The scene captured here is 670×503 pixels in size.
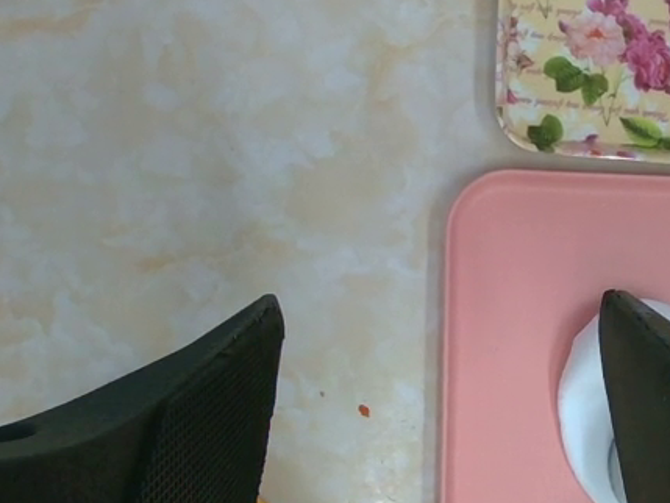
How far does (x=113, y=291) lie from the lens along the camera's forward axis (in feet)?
1.18

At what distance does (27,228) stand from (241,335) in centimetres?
27.5

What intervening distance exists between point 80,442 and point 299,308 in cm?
28.1

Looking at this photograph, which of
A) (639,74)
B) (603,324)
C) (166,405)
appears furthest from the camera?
(639,74)

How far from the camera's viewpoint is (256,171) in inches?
14.08

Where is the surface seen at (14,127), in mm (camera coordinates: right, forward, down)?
(-157, 361, -62)

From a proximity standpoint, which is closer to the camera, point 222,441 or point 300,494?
point 222,441

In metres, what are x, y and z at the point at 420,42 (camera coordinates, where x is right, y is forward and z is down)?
(0.046, 0.355, -0.112)

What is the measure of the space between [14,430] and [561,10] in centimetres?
34.3

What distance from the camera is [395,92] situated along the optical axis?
0.36 meters

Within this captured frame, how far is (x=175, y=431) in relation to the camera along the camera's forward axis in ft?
0.31

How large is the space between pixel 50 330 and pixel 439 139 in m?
0.22

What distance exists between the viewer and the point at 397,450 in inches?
13.98

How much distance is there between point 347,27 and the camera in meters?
0.36

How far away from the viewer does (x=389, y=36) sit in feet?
1.17

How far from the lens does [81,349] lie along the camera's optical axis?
1.180 ft

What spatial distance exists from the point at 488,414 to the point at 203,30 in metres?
0.25

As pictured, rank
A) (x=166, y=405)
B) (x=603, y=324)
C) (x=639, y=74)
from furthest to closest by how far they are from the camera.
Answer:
(x=639, y=74) > (x=603, y=324) > (x=166, y=405)

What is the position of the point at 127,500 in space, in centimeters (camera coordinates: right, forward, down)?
(-2.3, 8.1, 2.8)

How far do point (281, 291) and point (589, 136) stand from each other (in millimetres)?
184

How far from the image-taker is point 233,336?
4.74 inches

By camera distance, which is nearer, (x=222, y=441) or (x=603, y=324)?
(x=222, y=441)
